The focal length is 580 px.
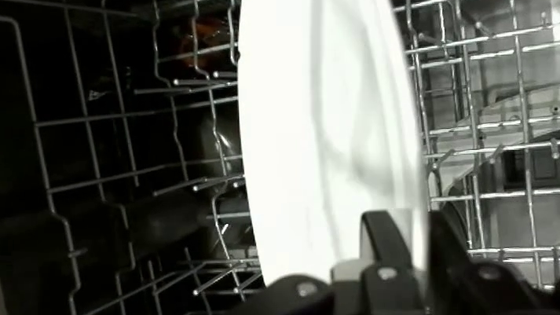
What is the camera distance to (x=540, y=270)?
1.583ft

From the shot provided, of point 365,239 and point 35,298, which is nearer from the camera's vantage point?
point 365,239

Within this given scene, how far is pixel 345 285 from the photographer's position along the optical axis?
0.413 feet

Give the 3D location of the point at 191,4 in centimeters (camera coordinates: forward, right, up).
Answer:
(59.8, -8.9, 15.4)

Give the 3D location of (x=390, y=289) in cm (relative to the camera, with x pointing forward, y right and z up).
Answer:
(11.8, 2.3, -2.8)

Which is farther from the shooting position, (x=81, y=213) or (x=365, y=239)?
(x=81, y=213)

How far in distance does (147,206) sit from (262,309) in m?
0.463

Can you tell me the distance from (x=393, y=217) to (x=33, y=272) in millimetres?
373

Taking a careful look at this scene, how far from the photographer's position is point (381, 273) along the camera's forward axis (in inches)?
4.94

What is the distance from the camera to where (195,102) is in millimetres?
621

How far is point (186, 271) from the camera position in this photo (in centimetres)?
61.5

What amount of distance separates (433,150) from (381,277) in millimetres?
421

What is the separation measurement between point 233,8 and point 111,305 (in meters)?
0.313

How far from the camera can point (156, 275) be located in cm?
59.8

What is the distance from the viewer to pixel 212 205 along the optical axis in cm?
58.1

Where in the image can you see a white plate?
(326,93)

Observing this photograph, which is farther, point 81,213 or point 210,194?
point 210,194

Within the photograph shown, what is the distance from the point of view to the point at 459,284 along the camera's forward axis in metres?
0.128
